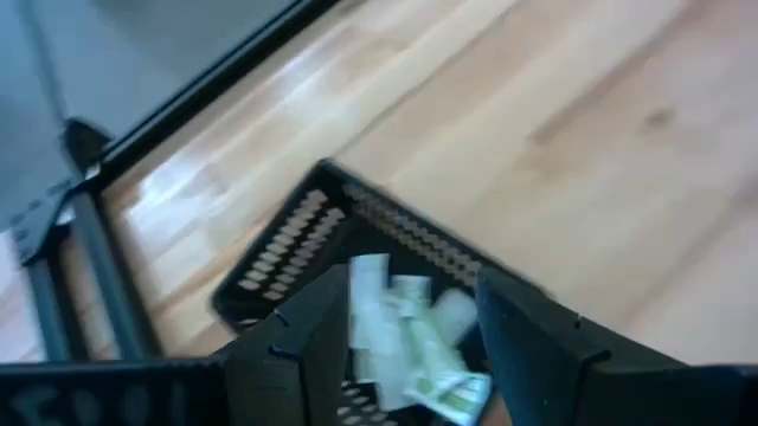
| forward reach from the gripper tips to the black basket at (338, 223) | 154 mm |
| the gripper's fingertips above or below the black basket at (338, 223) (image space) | below |
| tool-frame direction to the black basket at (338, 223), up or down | down |
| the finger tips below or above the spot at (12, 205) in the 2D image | below |
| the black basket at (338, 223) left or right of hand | left |
